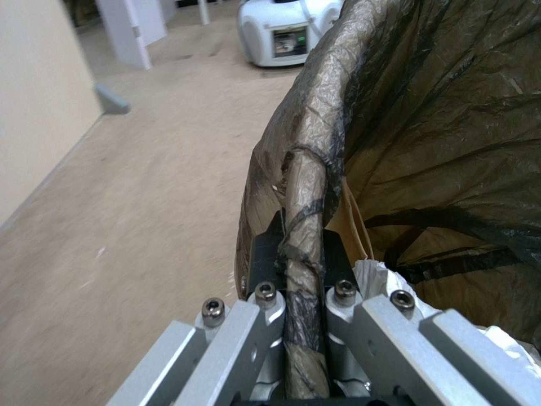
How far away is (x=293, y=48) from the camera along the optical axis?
1274mm

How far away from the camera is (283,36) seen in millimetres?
1249

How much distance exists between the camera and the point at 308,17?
1.21 metres

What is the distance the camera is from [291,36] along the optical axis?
1247mm

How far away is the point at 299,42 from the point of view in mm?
1259
